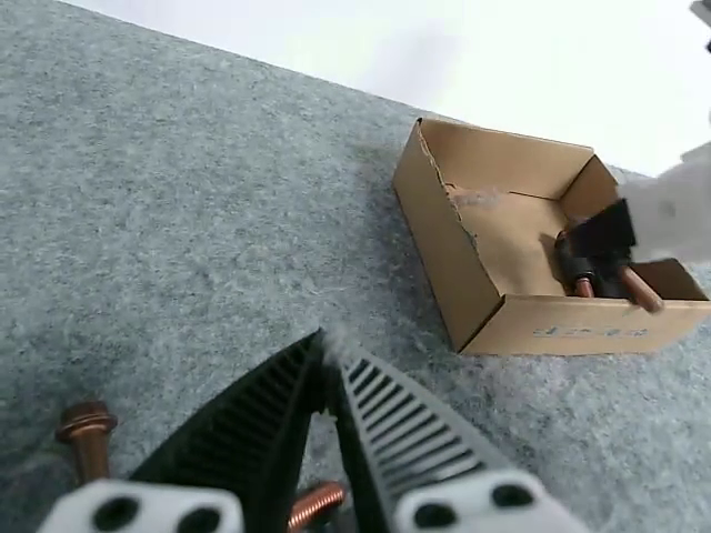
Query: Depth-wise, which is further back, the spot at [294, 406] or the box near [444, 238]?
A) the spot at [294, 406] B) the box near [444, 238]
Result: B
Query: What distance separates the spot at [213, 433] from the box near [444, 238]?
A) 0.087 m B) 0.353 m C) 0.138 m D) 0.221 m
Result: D
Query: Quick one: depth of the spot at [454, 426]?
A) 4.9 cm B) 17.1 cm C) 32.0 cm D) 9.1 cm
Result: D
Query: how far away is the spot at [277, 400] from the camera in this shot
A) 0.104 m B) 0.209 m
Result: A
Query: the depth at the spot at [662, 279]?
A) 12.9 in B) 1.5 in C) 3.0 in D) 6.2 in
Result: A
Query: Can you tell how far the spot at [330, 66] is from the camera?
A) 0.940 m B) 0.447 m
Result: B
